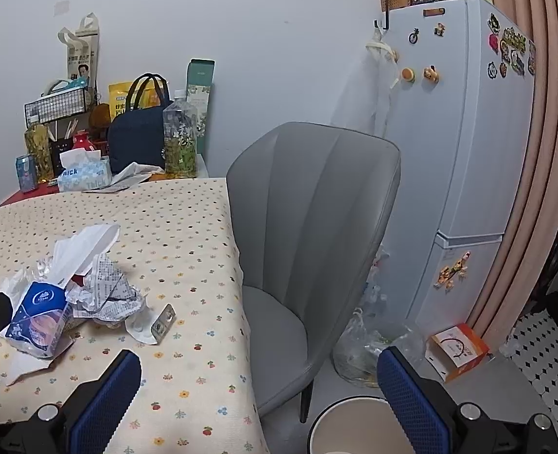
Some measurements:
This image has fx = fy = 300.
I want to know how far the small blister pack at (x=164, y=320) is from the camera.
[a] 42.3cm
[b] 26.4cm
b
distance the white waste bin at (x=364, y=450) and the fridge at (x=461, y=150)
[a] 205.2cm
[b] 137.3cm
[c] 91.9cm
[d] 61.5cm
c
The fridge at (x=461, y=150) or the white waste bin at (x=364, y=450): which one is nearer the camera?
[a] the white waste bin
[b] the fridge
a
how far away is the grey chair at (x=306, y=231) from the camera in this shot
[a] 156.0cm
[b] 106.0cm
[c] 72.0cm
c
depth from camera for the spot at pixel (x=325, y=104)
[a] 118.5cm
[b] 79.8cm
a
Estimate depth: the spot at pixel (x=259, y=125).
[a] 511.4cm
[b] 115.3cm
[c] 242.8cm
[d] 54.7cm
b
